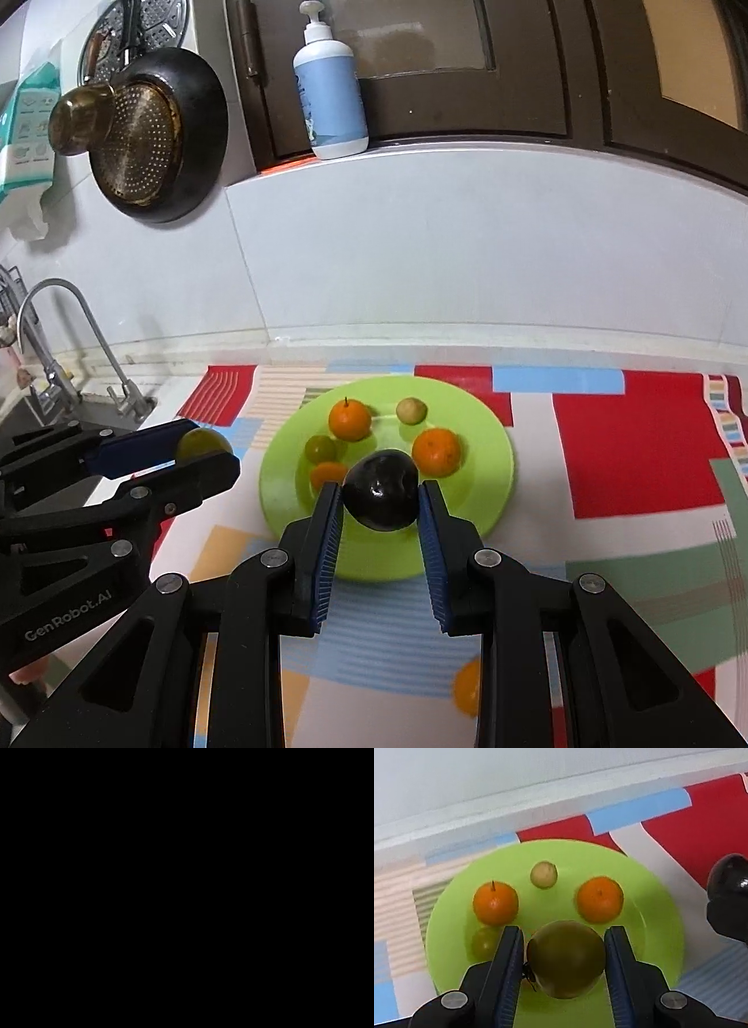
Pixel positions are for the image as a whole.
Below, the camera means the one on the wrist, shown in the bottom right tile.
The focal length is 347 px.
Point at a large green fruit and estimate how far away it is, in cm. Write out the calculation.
Location: (566, 967)
Endpoints: (530, 971), (603, 946)
Apparent span = sqrt((603 - 530)**2 + (971 - 946)**2) = 77 px
Real span ~ 2.5 cm
Depth = focal length * real span / apparent span = 347 * 2.5 / 77 = 11.3 cm
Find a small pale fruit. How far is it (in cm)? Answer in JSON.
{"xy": [542, 874], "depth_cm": 32.0}
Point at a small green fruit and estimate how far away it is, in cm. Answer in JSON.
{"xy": [484, 942], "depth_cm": 26.1}
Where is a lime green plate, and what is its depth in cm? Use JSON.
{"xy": [657, 917], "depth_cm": 29.3}
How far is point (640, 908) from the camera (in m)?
0.305
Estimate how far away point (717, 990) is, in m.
0.249
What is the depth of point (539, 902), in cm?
31.8
